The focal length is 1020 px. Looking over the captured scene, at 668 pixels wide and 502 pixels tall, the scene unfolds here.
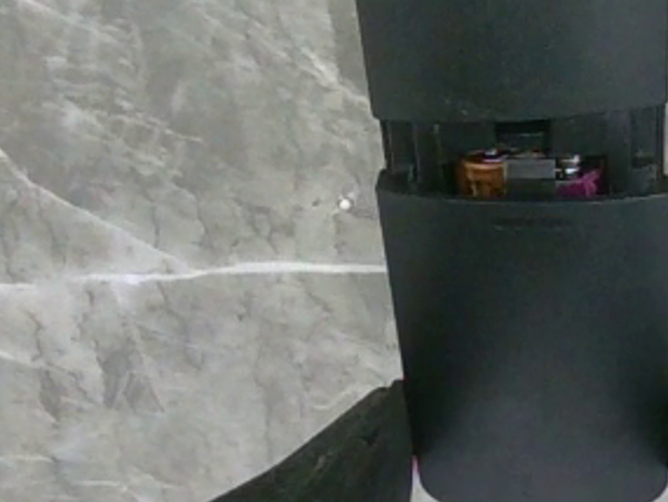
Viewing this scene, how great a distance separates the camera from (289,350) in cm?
16.9

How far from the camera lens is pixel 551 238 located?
0.123 m

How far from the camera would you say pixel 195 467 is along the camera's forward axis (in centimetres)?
18.5

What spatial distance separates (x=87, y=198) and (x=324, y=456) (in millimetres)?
62

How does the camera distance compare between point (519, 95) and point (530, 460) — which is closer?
point (519, 95)

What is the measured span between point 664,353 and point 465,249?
33mm

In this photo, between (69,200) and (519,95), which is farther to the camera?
(69,200)

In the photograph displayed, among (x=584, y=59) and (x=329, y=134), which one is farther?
(x=329, y=134)

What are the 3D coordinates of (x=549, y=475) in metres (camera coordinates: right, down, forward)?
(0.031, 0.033, 0.145)

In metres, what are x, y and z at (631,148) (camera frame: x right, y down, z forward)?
(0.039, -0.014, 0.131)

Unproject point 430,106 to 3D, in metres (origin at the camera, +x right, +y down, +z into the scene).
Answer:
(0.012, -0.018, 0.128)

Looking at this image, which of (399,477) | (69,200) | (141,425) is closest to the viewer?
(399,477)

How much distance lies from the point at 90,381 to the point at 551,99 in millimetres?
94

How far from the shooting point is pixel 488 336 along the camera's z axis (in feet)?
0.439

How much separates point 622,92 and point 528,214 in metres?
0.019

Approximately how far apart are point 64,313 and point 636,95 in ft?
0.317

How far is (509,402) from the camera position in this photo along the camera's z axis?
0.456ft

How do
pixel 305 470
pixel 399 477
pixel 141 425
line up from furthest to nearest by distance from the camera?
pixel 141 425, pixel 399 477, pixel 305 470

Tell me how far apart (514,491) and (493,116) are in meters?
0.058

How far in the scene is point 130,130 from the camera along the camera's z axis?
0.502 ft

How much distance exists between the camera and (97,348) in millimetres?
175

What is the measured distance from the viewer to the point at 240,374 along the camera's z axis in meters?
0.173

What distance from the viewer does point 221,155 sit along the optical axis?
0.152m
